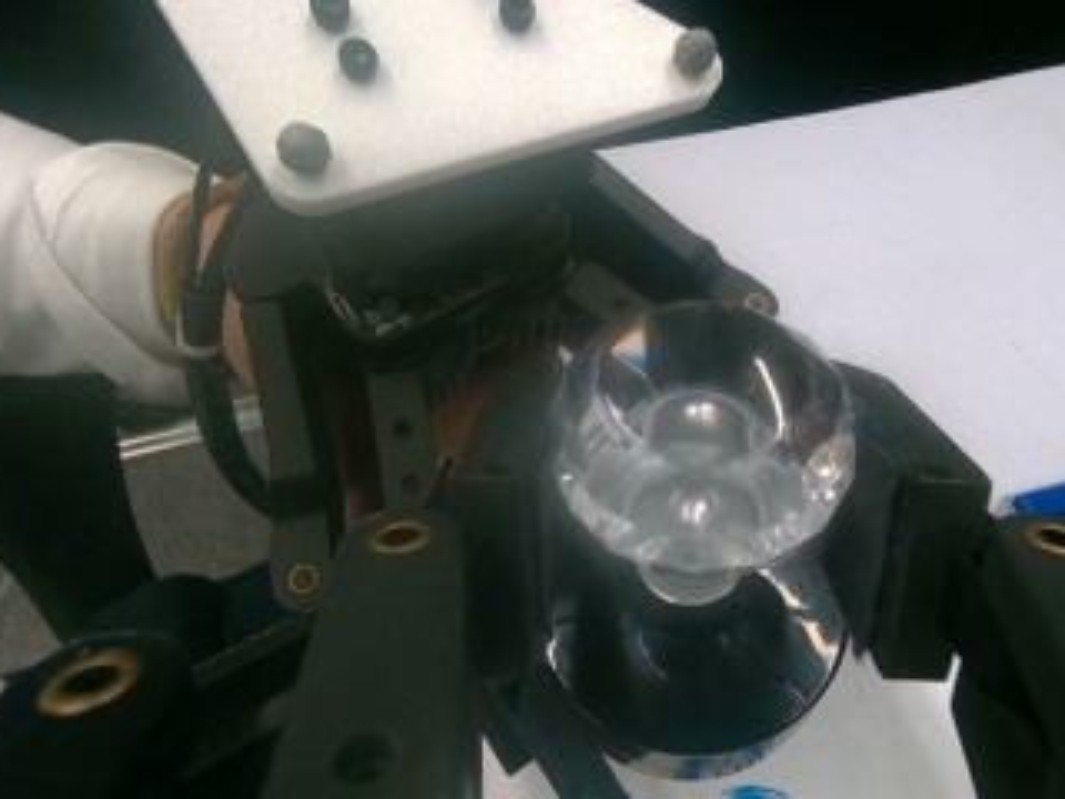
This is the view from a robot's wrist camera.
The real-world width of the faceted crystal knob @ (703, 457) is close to 0.032 meters.
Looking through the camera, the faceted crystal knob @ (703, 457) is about 0.075 meters away.
